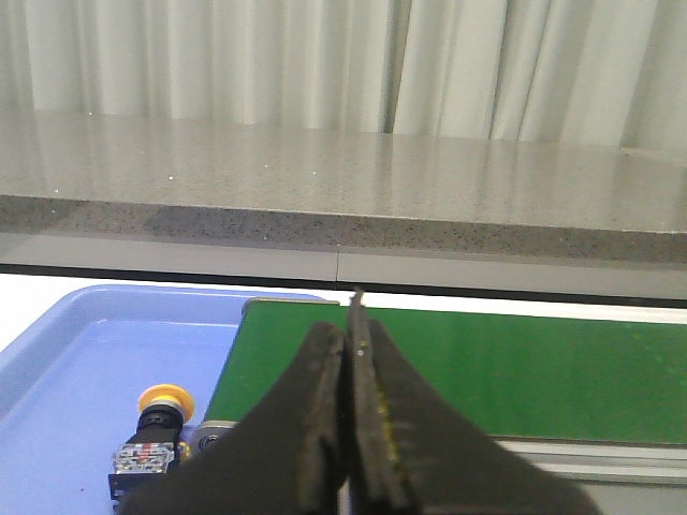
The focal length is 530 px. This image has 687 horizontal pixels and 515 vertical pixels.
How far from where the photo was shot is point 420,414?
0.07 meters

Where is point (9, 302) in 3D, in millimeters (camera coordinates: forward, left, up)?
(547, 343, -67)

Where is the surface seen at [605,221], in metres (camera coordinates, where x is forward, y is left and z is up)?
(0.623, -0.306, 0.017)

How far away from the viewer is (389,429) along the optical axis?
69mm

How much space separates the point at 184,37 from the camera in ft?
3.46

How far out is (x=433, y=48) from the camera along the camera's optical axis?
1.04 meters

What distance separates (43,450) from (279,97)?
2.799ft

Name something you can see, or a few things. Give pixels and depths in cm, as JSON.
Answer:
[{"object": "button", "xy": [156, 435], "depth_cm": 34.2}, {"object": "tray", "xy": [75, 366], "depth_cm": 44.9}]

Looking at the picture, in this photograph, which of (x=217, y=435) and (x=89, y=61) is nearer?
(x=217, y=435)

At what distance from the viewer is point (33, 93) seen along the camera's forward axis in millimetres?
1085

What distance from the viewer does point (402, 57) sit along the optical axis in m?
1.06

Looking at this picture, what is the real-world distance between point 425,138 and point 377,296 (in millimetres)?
574

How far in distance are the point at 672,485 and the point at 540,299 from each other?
1.101ft

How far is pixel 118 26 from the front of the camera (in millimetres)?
1052

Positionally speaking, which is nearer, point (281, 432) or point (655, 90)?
point (281, 432)

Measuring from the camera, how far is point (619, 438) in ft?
1.01

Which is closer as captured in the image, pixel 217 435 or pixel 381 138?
pixel 217 435

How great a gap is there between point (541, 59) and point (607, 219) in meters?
0.55
